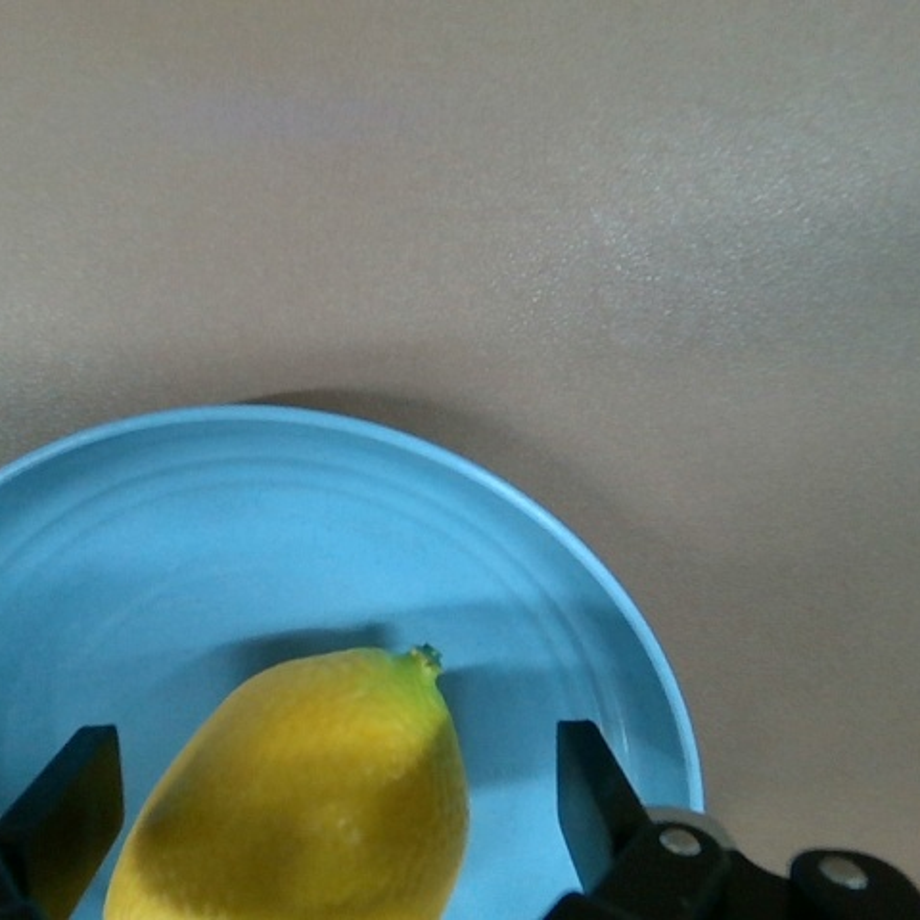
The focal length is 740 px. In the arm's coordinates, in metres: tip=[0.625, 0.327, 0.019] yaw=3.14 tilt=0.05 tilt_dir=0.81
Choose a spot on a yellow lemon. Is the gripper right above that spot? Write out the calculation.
Yellow lemon: pixel (309, 798)
Going straight down, the gripper lands at: (341, 733)
Error right in the picture ~ -0.003 m
Error up in the picture ~ 0.005 m (as if seen from straight overhead; perspective puts the point's pixel below the landing spot)
Picture right, in the arm's axes = (cos(yaw), sin(yaw)) = (cos(3.14), sin(3.14)) = (-1.000, 0.002)
Picture up, in the arm's axes = (-sin(yaw), cos(yaw)) = (-0.002, -1.000)
Move = error right * picture right + error up * picture up = -0.003 * (-1.000, 0.002) + 0.005 * (-0.002, -1.000) = (0.003, -0.005) m
Target = tip + move = (0.625, 0.327) + (0.003, -0.005) = (0.628, 0.322) m
Distance to move = sqrt(0.003**2 + (-0.005)**2) = 0.006 m
Lined up (within 0.02 m)? 0.006 < 0.02, so yes
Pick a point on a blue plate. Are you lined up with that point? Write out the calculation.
Blue plate: pixel (154, 556)
Going straight down, the gripper lands at: (341, 733)
Error right in the picture ~ -0.045 m
Error up in the picture ~ 0.037 m
Picture right, in the arm's axes = (cos(yaw), sin(yaw)) = (cos(3.14), sin(3.14)) = (-1.000, 0.002)
Picture up, in the arm's axes = (-sin(yaw), cos(yaw)) = (-0.002, -1.000)
Move = error right * picture right + error up * picture up = -0.045 * (-1.000, 0.002) + 0.037 * (-0.002, -1.000) = (0.045, -0.037) m
Target = tip + move = (0.625, 0.327) + (0.045, -0.037) = (0.670, 0.290) m
Distance to move = sqrt(0.045**2 + (-0.037)**2) = 0.058 m
Lined up (within 0.02 m)? 0.058 >= 0.02, so no
